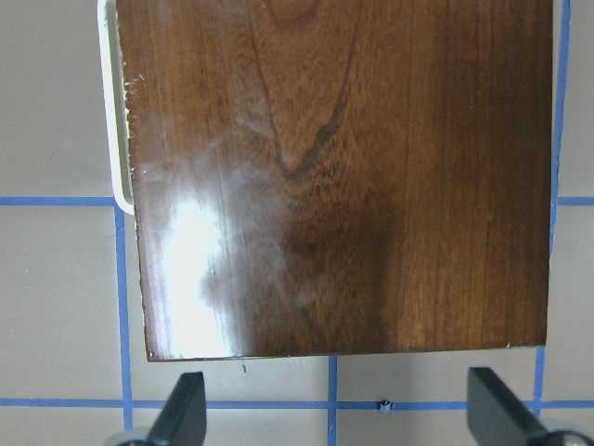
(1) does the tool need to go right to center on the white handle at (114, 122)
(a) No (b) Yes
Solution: (a)
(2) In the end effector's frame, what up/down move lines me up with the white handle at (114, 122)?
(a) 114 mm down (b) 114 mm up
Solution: (b)
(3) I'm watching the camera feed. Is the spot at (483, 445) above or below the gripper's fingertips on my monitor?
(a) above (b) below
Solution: (b)
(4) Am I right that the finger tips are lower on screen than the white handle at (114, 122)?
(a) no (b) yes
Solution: (b)
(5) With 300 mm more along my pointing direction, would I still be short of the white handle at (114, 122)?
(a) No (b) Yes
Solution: (a)
